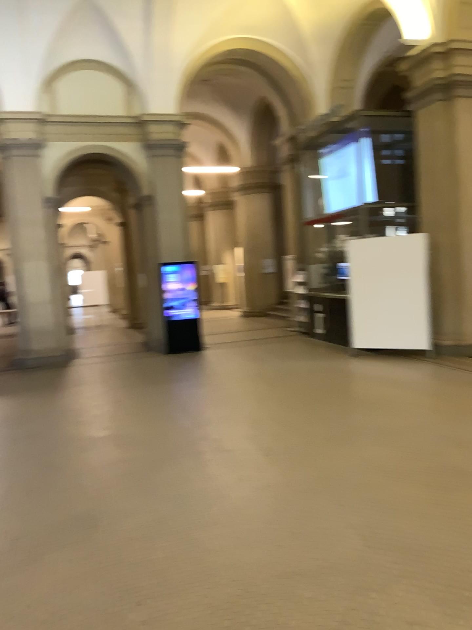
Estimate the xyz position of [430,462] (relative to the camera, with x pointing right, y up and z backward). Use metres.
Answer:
(1.48, -1.17, -4.00)

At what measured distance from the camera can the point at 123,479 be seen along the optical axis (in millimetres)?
4082

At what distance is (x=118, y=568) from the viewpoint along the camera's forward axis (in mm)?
2865

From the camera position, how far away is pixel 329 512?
3322 mm

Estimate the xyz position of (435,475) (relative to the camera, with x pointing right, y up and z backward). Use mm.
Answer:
(1437, -1197, -3781)

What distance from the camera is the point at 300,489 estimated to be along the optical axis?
3.67 metres

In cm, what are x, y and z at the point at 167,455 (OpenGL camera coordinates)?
(-58, -126, -453)

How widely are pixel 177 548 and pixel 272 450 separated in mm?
1586

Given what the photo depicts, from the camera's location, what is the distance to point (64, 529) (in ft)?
11.1

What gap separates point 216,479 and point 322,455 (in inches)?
35.7

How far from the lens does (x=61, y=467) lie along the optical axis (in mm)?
4410

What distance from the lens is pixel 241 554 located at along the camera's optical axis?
115 inches

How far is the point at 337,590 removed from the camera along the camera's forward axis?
2.54m

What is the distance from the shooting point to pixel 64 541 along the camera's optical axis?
10.5 ft
